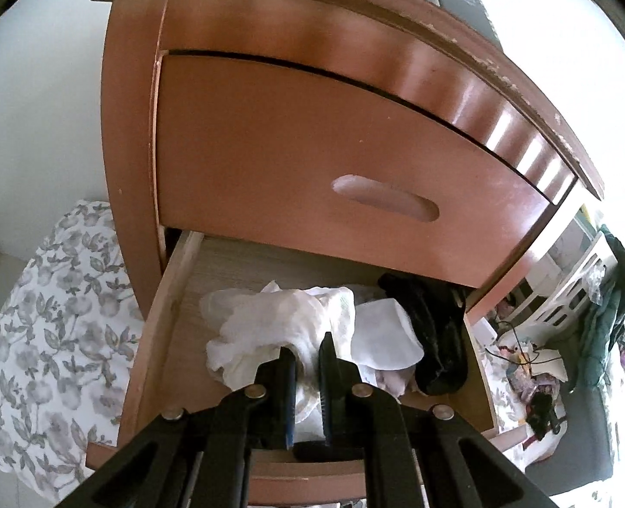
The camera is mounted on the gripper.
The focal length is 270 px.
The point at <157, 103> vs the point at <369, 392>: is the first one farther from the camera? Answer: Yes.
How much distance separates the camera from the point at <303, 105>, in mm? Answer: 152
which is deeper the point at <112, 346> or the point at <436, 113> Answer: point at <112, 346>
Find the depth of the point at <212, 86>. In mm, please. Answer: 136
